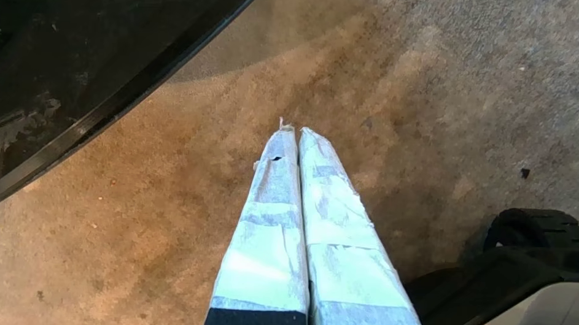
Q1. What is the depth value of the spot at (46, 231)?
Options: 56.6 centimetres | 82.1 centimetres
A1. 56.6 centimetres

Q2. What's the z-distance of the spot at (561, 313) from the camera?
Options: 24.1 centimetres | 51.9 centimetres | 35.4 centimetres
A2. 35.4 centimetres

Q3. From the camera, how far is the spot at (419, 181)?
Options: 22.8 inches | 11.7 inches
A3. 22.8 inches

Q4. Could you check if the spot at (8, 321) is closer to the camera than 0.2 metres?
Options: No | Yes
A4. No

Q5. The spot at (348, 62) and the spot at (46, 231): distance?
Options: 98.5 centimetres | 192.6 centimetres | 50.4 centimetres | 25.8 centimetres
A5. 50.4 centimetres

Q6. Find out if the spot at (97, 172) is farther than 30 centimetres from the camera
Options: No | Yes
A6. Yes

